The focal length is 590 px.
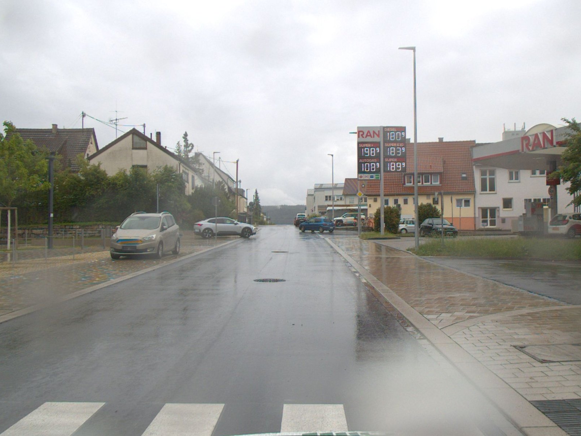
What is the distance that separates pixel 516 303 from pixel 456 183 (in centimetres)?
5604

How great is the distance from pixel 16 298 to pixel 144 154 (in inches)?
1941

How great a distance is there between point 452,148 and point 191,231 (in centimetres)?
3174

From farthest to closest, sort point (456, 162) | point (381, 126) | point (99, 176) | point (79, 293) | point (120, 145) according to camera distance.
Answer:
1. point (456, 162)
2. point (120, 145)
3. point (99, 176)
4. point (381, 126)
5. point (79, 293)

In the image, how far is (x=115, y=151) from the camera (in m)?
58.9

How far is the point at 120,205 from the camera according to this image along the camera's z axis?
179ft

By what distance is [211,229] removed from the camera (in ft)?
148

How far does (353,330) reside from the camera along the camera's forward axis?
8093 millimetres

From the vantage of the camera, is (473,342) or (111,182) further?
(111,182)

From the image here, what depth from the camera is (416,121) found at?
24.7m

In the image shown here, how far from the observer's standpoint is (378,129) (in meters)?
41.0

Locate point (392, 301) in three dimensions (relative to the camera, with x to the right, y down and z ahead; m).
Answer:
(1.92, 1.50, 10.94)

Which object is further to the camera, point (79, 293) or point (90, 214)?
point (90, 214)

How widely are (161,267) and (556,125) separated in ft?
72.8

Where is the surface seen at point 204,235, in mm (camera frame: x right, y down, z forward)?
(-6531, 1264, 44915)

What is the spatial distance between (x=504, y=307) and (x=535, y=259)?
42.3 feet

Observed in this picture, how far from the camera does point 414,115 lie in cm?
2473

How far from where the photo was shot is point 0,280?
47.2ft

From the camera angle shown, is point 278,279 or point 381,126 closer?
point 278,279

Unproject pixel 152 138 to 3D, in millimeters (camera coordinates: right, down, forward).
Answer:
(-13790, -7574, 59295)

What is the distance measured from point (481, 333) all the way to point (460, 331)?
0.32 m

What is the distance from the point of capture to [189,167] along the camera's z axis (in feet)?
216

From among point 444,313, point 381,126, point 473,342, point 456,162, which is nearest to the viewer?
point 473,342
